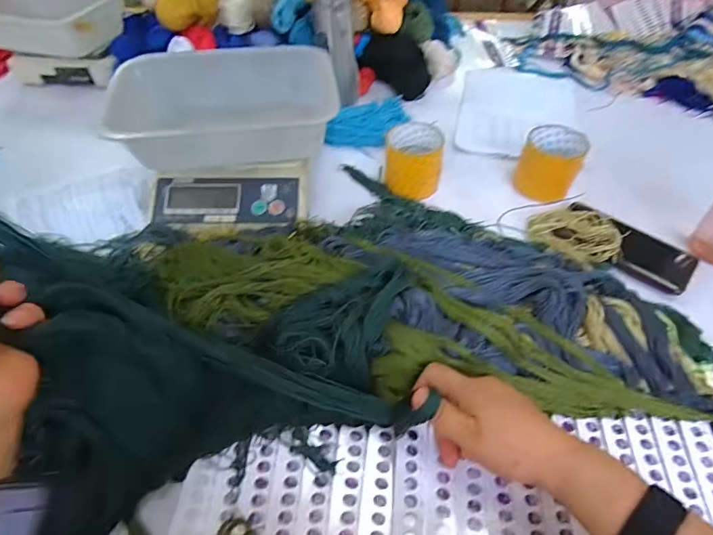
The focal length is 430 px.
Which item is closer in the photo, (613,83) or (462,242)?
(462,242)

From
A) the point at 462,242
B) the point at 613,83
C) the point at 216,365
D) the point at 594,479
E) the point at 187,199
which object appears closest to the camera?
the point at 594,479

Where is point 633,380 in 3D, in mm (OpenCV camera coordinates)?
(270, 110, 406)

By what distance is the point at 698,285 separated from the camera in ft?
1.76

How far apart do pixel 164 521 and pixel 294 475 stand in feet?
0.36

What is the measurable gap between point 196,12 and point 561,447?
0.83 metres

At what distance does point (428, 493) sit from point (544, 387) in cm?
14.8

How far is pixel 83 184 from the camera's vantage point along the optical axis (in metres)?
0.64

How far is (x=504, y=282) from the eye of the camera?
447mm

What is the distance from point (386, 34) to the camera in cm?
77.7

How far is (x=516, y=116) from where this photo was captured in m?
0.75

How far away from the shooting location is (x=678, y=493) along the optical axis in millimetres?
361

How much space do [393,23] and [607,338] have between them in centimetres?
64.8

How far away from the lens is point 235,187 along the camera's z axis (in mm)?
561

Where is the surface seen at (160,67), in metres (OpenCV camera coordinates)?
(-0.264, -0.269, 0.584)

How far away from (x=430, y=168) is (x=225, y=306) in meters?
0.34

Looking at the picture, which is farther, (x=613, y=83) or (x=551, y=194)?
(x=613, y=83)

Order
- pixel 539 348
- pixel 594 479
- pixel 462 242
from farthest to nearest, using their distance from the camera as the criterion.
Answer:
pixel 462 242, pixel 539 348, pixel 594 479

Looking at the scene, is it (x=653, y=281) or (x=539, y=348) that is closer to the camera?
(x=539, y=348)

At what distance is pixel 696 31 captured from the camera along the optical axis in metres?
0.84

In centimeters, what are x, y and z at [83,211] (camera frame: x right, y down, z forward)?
(-37.0, -7.6, 59.4)

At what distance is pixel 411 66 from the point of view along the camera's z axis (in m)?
0.80

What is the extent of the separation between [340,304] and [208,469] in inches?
7.30
